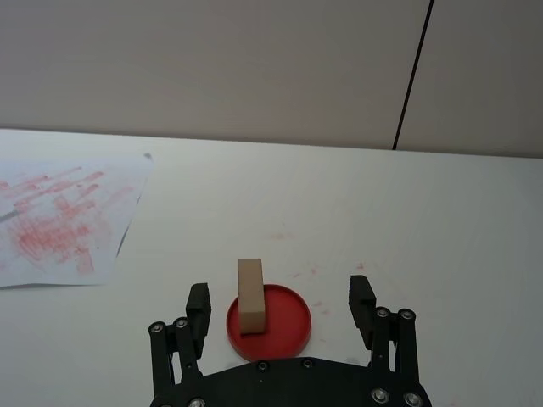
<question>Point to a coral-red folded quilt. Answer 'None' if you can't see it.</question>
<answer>None</answer>
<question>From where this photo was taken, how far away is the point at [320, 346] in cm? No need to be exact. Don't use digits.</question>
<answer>twenty-six centimetres</answer>
